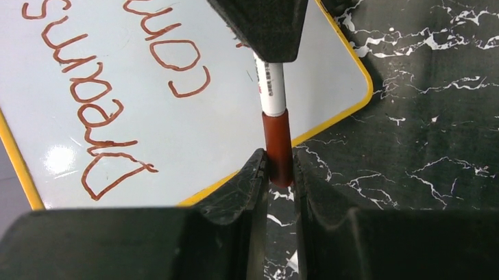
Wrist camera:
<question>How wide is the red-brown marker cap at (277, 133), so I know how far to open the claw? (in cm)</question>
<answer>Looks like 1.0 cm.</answer>
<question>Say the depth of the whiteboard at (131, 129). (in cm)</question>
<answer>21.3 cm from the camera.</answer>
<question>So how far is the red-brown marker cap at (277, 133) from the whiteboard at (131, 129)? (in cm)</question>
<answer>Roughly 14.1 cm in a straight line.</answer>
